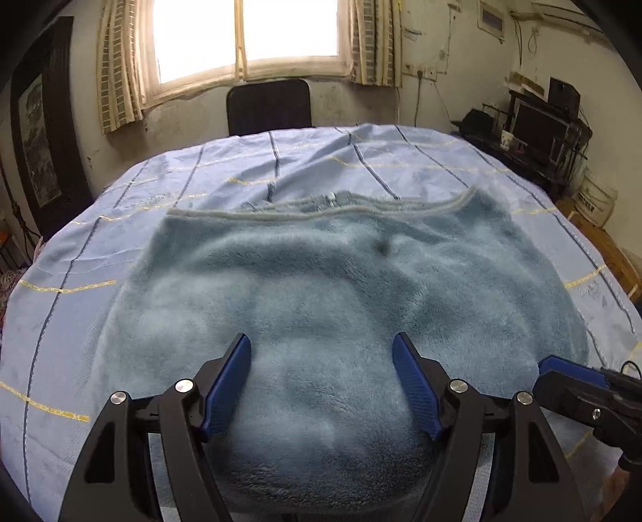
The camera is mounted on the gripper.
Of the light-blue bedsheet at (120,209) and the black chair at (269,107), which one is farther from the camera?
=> the black chair
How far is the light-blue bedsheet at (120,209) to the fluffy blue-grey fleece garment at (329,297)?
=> around 41.1 cm
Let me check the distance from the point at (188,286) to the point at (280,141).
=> around 43.2 cm
